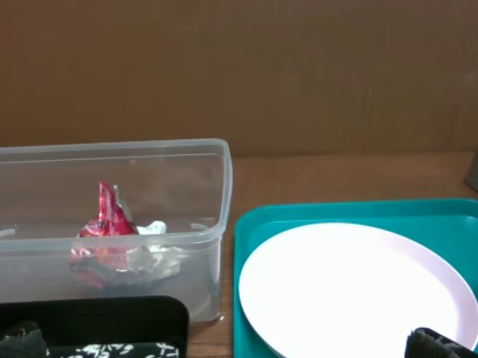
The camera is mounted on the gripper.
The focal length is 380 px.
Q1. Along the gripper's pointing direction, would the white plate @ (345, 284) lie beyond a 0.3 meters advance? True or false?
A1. False

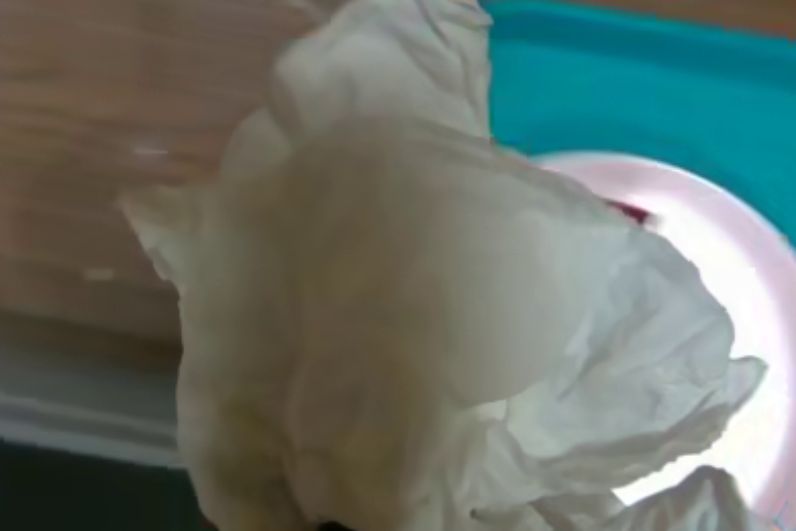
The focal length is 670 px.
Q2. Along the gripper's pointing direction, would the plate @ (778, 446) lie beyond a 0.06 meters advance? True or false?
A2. True

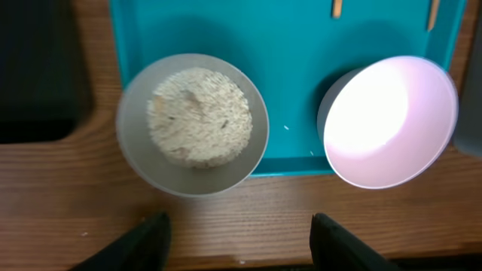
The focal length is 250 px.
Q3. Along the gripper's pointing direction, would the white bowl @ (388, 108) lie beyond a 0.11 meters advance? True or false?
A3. True

